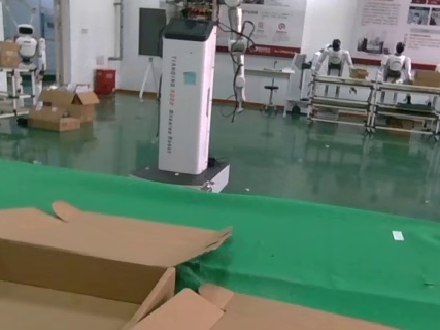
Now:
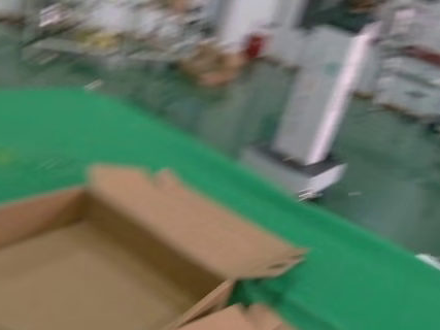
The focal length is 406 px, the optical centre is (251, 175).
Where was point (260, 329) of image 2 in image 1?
[217, 303]
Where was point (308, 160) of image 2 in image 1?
[197, 169]
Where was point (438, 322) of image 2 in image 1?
[365, 246]
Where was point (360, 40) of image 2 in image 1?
[208, 45]
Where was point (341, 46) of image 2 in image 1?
[194, 54]
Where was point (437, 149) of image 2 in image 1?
[305, 129]
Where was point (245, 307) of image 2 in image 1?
[195, 291]
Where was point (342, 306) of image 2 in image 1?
[281, 262]
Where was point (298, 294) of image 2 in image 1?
[238, 265]
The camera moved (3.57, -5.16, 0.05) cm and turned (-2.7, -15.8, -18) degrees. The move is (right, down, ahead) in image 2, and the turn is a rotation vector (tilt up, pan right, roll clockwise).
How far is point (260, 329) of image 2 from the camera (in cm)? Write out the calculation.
In image 1: (217, 303)
Lens distortion: small
Corrected for the turn = (217, 303) rotated by (2.7, 15.8, 18) degrees = (293, 284)
Parallax in y = 284 - 329 = -45 px
Pixels from centre = 284 - 175 = 109 px
Depth = (focal length * move down - pixels from centre * move ahead) / parallax = (406 * (-5.16) - 109 * 0.05) / (-45) = (-2094.96 - 5.45) / (-45) = -2100.41 / (-45) = 46.7 cm
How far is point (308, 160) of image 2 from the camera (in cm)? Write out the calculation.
In image 1: (197, 169)
Lens distortion: small
Corrected for the turn = (197, 169) rotated by (2.7, 15.8, 18) degrees = (315, 151)
Parallax in y = 151 - 160 = -9 px, too small to triangulate
Depth by eye ~ 259.4 cm
